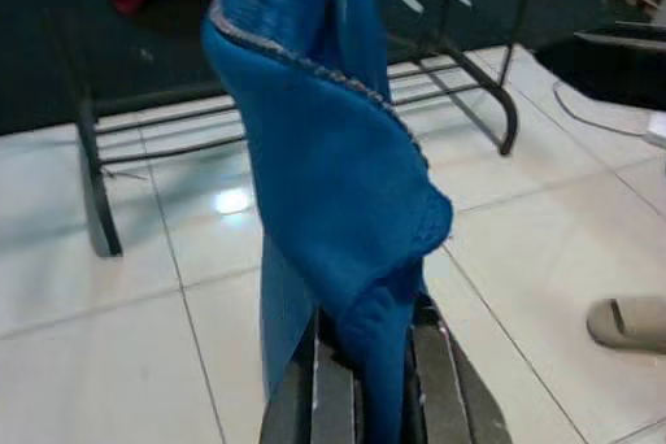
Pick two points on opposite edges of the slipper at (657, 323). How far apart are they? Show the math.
True size ≈ 10.5 cm
Opposite edges: (657, 296), (657, 353)
Size in pixels = 353 − 296 = 57 px
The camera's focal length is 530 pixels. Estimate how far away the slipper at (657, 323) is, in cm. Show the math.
Depth = focal length × true size ÷ size in pixels = 530 × 10.5 ÷ 57 = 97.6 cm
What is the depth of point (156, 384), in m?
0.849
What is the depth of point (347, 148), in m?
0.075
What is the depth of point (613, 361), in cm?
89.6
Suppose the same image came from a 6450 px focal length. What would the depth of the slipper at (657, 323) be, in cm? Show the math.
Depth = focal length × true size ÷ size in pixels = 6450 × 10.5 ÷ 57 = 1188.2 cm
